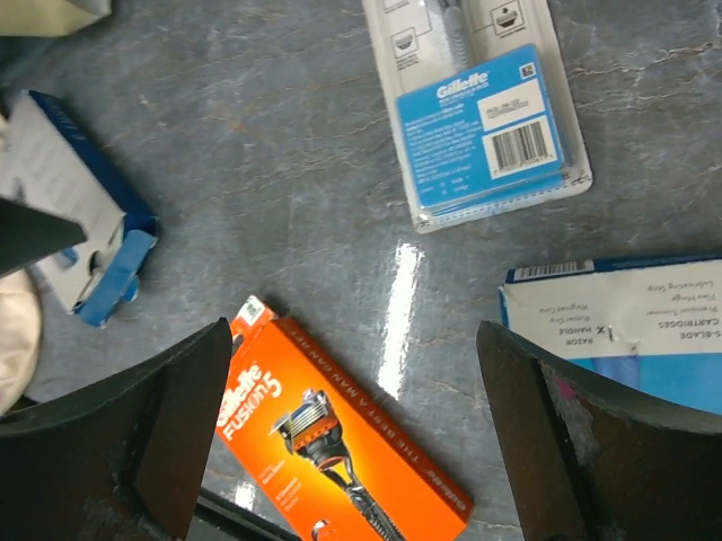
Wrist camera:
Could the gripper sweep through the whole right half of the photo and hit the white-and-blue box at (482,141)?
yes
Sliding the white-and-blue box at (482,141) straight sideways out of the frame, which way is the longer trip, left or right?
left
